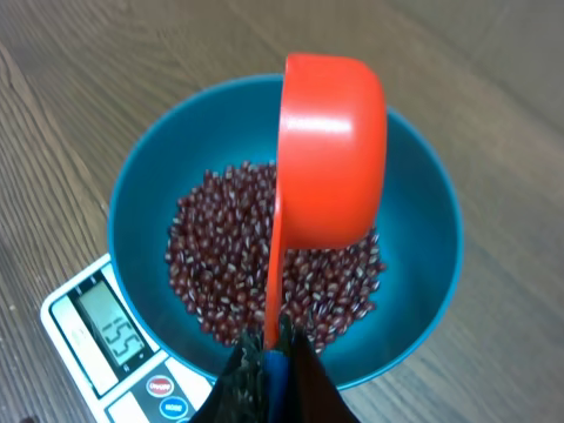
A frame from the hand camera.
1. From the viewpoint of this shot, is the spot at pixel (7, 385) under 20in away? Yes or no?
Yes
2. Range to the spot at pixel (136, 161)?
19.2cm from the camera.
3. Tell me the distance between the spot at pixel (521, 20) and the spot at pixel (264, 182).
28.7cm or so.
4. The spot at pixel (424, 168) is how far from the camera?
I'd say 20.3cm.
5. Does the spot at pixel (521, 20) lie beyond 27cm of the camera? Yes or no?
Yes
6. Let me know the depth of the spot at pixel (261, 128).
Its depth is about 24.2cm.
